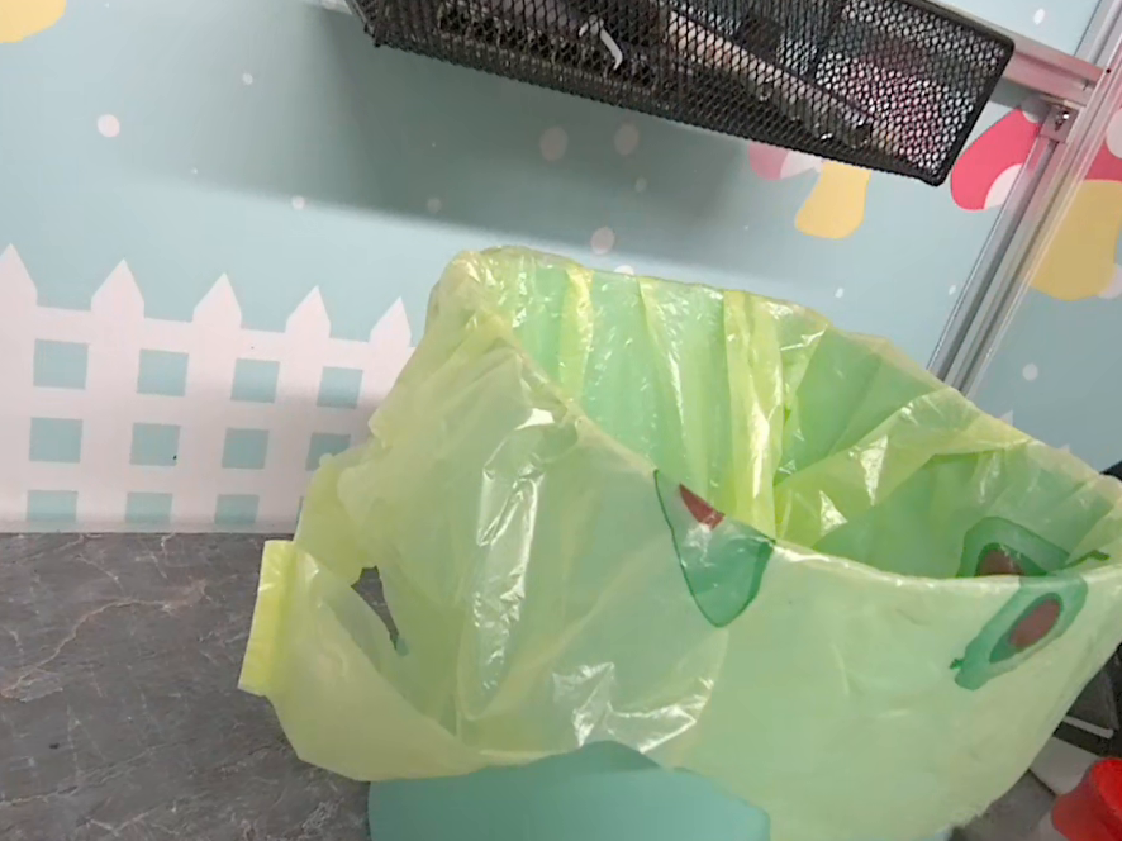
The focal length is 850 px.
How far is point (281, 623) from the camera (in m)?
0.26
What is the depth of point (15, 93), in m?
0.46
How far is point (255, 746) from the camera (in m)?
0.43
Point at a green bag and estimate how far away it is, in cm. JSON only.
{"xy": [712, 546], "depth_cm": 18.7}
